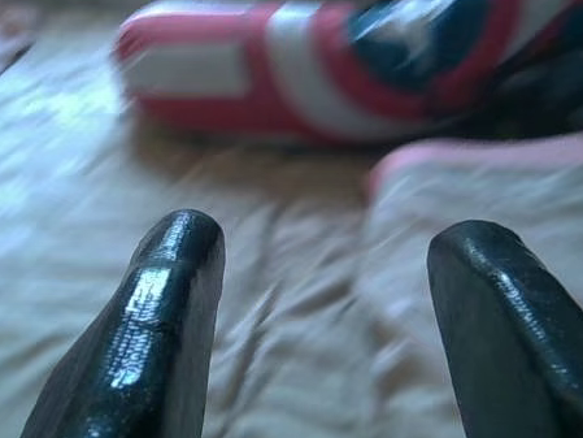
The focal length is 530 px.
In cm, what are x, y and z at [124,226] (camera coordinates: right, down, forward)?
(-22.2, 1.0, 68.6)

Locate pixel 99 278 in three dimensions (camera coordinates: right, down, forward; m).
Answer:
(-0.225, 0.070, 0.603)

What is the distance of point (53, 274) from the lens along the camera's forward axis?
0.607 meters

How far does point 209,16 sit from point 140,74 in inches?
5.60

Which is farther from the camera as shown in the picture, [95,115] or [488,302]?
[95,115]

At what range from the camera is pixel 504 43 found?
0.723m

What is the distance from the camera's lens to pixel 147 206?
0.727m

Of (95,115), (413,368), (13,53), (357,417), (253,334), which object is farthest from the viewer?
(13,53)

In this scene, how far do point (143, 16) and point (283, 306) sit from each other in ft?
1.809

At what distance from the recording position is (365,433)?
44.4 cm

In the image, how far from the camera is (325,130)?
785 mm

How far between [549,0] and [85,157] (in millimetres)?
730

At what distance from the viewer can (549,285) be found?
7.5 centimetres

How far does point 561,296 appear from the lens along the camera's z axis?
7.2 centimetres

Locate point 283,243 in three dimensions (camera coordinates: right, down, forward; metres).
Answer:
(-0.010, 0.031, 0.662)

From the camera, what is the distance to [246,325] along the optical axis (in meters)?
0.541

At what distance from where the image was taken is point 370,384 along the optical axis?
0.485m

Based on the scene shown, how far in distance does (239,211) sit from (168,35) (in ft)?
1.016

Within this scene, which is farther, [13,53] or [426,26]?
[13,53]

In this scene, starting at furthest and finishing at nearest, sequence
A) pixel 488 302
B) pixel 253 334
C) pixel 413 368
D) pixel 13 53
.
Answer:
pixel 13 53
pixel 253 334
pixel 413 368
pixel 488 302

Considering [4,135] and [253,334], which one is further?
[4,135]

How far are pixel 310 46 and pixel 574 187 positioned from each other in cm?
39.4

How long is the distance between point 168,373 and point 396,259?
1.479 ft
